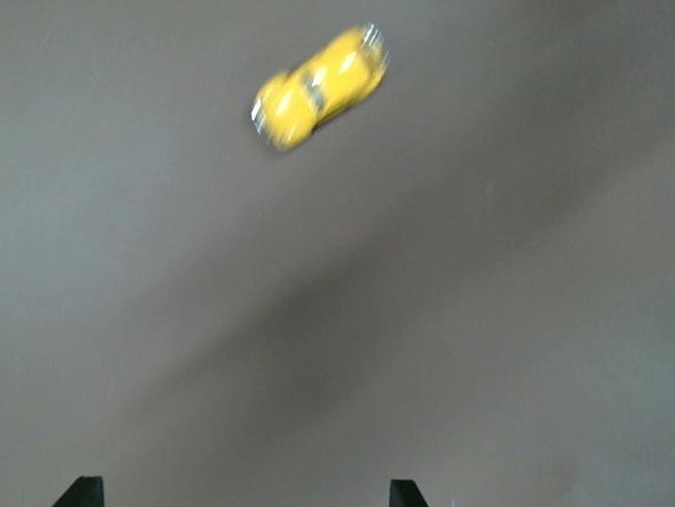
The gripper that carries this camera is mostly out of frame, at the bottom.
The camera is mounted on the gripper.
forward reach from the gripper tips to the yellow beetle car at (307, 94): 8.3 inches
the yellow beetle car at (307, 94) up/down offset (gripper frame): 7.9 inches up
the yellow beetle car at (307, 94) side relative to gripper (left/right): Right
